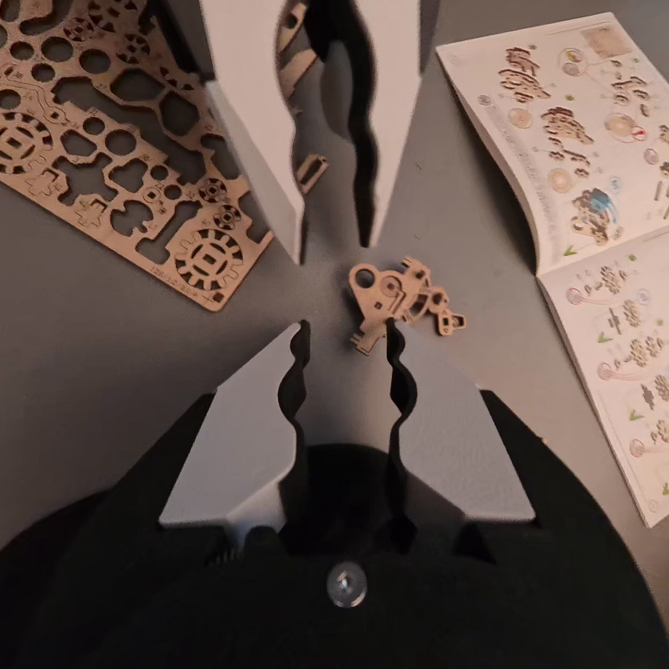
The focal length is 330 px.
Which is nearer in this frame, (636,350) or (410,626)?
(410,626)

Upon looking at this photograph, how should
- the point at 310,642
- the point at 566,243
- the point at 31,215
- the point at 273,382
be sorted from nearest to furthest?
the point at 310,642 → the point at 273,382 → the point at 31,215 → the point at 566,243

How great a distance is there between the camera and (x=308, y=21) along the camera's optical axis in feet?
0.468

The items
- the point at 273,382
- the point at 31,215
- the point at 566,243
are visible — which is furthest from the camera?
the point at 566,243

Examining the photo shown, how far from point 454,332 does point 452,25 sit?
0.627 feet

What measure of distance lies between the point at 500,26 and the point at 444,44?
4.4cm

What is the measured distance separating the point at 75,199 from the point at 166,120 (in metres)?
0.059

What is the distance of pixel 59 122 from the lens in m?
0.168

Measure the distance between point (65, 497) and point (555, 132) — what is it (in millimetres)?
309

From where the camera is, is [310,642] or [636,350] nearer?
[310,642]

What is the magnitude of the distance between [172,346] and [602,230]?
0.804 feet

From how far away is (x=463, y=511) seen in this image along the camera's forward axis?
60 mm

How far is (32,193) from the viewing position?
160 millimetres

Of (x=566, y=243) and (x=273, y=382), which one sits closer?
(x=273, y=382)

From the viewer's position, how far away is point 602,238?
19.4 cm

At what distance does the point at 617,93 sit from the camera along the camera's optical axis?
20.7 centimetres

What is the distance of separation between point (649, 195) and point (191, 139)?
26.1 cm

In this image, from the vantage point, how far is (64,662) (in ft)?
0.150

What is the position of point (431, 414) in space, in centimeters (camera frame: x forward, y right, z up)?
(8.4, 2.5, -2.1)

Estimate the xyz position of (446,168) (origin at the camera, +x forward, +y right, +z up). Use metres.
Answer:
(0.195, 0.066, 0.095)

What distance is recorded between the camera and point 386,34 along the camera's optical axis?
0.384 feet

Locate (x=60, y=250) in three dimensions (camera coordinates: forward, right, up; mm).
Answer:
(160, -123, 37)

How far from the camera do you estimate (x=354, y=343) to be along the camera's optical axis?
16.9cm
